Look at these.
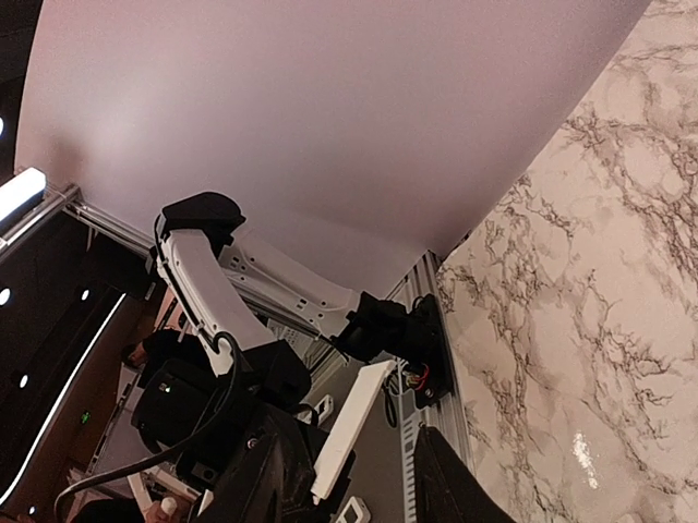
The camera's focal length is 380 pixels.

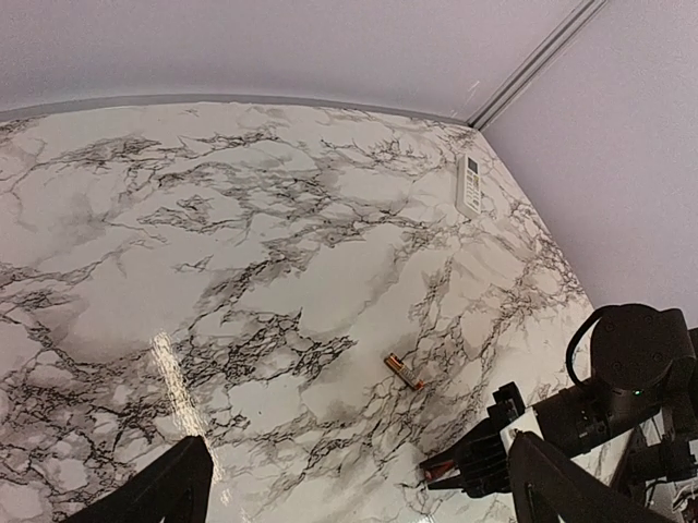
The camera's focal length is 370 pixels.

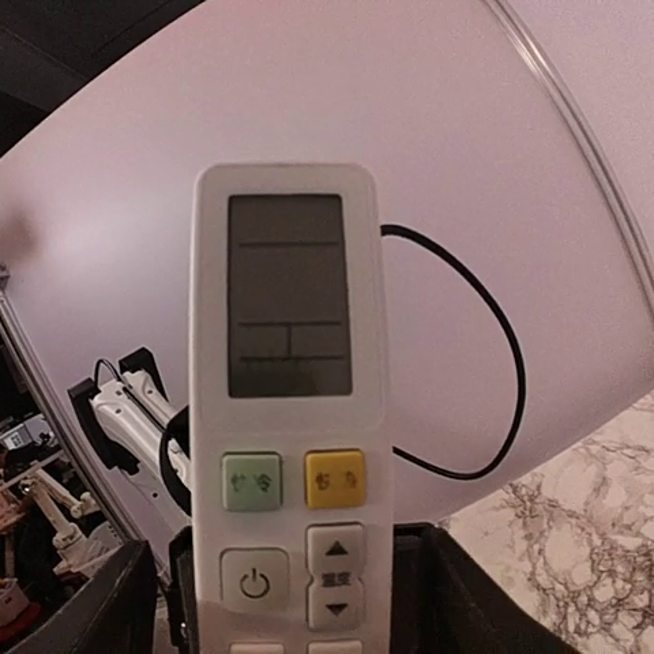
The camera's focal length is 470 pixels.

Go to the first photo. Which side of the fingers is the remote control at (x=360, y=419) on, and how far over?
0.5 cm right

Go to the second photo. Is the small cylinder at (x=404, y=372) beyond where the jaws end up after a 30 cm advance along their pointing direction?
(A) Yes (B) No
(B) No

